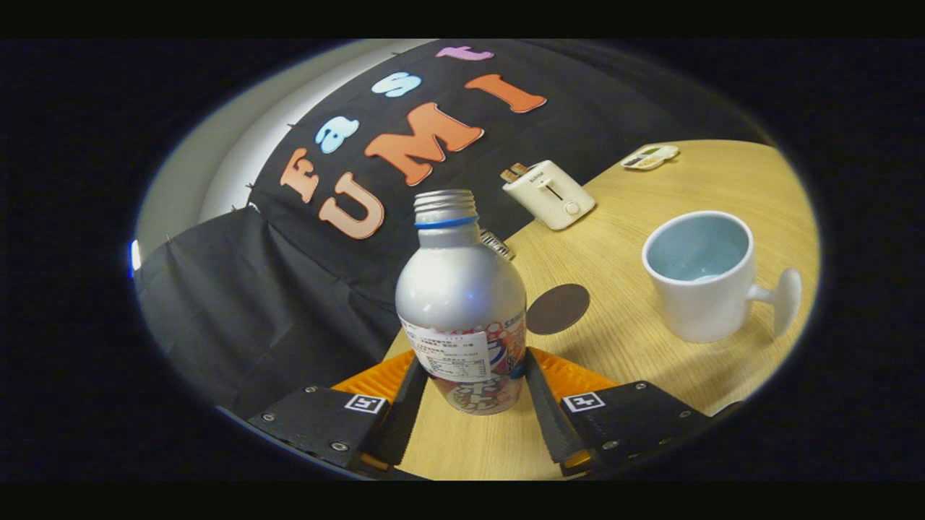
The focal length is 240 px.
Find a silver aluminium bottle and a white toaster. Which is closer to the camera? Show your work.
Silver aluminium bottle: at (462, 310), depth ≈ 9.1 cm
White toaster: at (551, 193), depth ≈ 41.7 cm
Compare the depths: 9.1 < 41.7
Closer: silver aluminium bottle
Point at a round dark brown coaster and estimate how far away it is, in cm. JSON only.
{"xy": [557, 308], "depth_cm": 27.0}
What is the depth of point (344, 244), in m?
1.034
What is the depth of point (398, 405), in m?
0.078
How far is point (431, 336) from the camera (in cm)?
9.7
